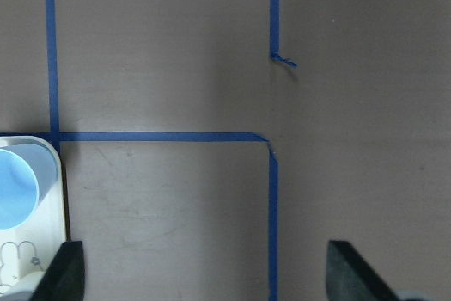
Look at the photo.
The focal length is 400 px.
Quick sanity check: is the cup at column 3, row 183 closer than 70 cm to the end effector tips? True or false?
true
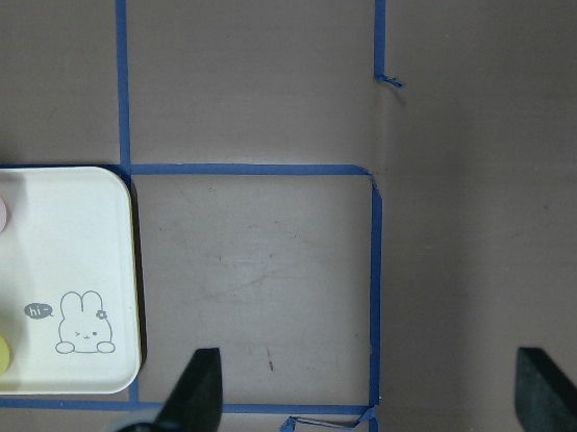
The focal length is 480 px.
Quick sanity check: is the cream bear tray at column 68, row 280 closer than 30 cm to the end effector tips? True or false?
false
